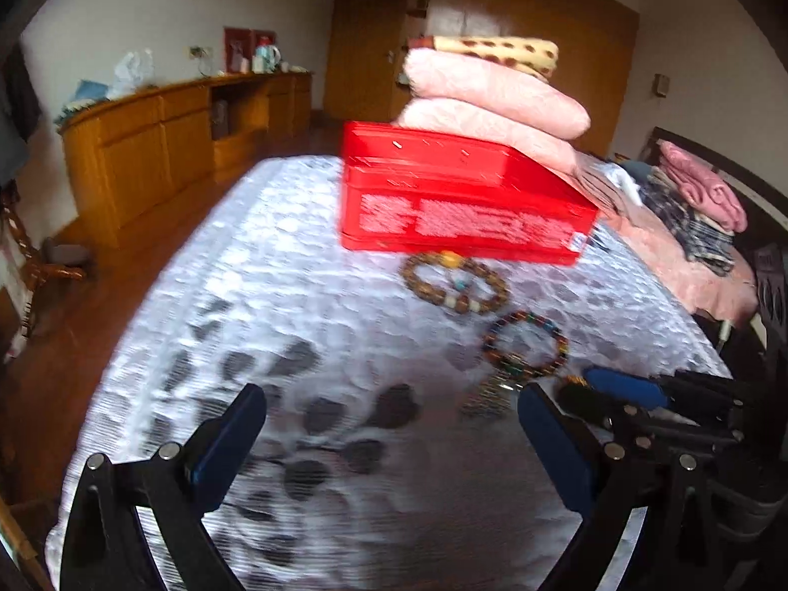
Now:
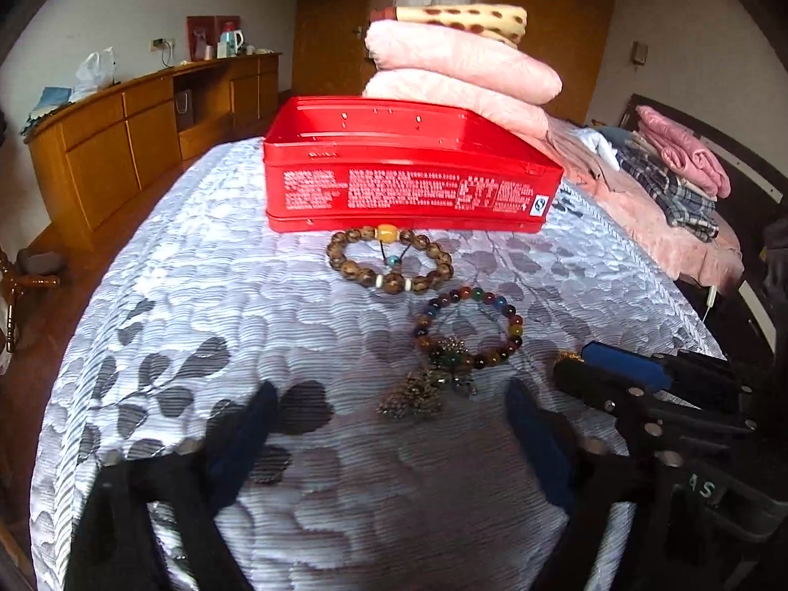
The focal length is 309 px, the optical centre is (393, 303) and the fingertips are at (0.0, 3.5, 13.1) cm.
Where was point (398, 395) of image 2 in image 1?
[474, 398]
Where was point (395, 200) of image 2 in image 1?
[459, 230]
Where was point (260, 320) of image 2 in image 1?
[346, 328]
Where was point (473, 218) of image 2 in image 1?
[520, 250]
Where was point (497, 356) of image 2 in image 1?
[550, 369]
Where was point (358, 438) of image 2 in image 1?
[443, 434]
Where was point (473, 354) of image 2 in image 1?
[532, 366]
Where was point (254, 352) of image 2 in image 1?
[343, 356]
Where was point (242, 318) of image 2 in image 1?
[327, 325]
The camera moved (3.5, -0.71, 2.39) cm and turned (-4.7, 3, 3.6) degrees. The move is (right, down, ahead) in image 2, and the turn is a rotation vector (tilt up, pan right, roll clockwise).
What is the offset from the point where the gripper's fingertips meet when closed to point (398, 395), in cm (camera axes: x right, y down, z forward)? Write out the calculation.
Match in image 1: (474, 398)
Lens distortion: too large to triangulate
Depth ≈ 13.5 cm
Right of the camera ≈ 0.3 cm
Down from the camera ≈ 4.2 cm
From the fingertips = (right, down, depth) - fingertips = (0.3, 4.2, 13.5) - (0.0, 3.5, 13.1) = (0.3, 0.7, 0.4) cm
Between the fingers? yes
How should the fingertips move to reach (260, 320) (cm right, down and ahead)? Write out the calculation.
Match in image 1: (346, 328)
Lens distortion: too large to triangulate
Depth ≈ 15.5 cm
Right of the camera ≈ -7.1 cm
Down from the camera ≈ 0.9 cm
From the fingertips = (right, down, depth) - fingertips = (-7.1, 0.9, 15.5) - (0.0, 3.5, 13.1) = (-7.1, -2.6, 2.4) cm
Between the fingers? no
